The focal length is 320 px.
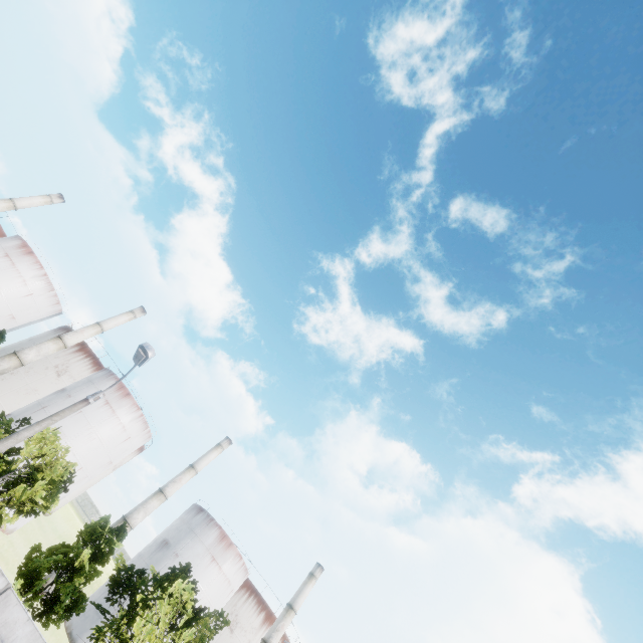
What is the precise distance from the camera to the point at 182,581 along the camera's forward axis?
1872 cm

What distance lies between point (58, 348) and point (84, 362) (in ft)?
129

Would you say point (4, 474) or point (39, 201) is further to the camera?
point (39, 201)

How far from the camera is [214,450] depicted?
49.5 metres

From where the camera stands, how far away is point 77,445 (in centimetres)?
4025

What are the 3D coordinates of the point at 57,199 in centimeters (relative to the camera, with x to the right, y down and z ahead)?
(-4337, -2008, 5288)

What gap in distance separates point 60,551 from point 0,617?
5.07 meters

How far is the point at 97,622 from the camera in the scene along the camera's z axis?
35.7 metres

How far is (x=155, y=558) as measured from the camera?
1619 inches

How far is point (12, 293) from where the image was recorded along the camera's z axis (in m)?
44.6

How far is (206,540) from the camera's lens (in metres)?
43.1

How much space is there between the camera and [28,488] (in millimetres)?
17172

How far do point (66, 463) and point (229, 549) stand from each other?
1315 inches

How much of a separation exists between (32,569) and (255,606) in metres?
75.2

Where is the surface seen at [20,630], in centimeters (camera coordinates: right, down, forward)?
(-1259, 1293, 1345)

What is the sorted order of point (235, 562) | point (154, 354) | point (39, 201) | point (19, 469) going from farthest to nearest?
point (39, 201), point (235, 562), point (19, 469), point (154, 354)

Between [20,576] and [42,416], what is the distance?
28857 millimetres

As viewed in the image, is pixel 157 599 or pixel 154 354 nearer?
pixel 154 354

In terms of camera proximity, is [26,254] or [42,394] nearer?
[26,254]

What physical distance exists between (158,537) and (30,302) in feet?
125

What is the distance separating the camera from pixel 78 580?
18297 mm

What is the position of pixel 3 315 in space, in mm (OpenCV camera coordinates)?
(-44230, -769, 44719)

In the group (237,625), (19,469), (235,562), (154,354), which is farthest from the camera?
(237,625)
